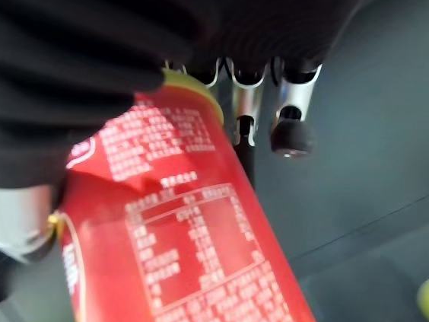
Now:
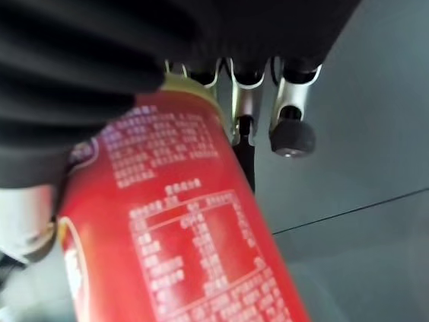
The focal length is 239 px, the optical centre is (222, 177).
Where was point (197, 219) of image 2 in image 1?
moved
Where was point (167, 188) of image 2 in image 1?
moved
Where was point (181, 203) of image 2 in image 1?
moved
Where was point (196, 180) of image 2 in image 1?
moved
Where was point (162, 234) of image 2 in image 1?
moved
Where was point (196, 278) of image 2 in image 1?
moved
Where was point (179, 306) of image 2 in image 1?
moved
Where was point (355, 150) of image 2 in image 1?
hidden
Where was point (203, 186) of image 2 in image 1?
moved
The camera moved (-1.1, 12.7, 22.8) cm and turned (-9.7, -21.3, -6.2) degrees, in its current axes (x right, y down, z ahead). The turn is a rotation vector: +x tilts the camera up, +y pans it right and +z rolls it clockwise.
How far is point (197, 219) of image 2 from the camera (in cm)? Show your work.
Match in image 1: it moved, so can't triangulate
Estimated depth ~ 6.8 cm
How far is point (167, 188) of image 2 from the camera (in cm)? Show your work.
Match in image 1: it moved, so can't triangulate
Estimated depth ~ 6.9 cm
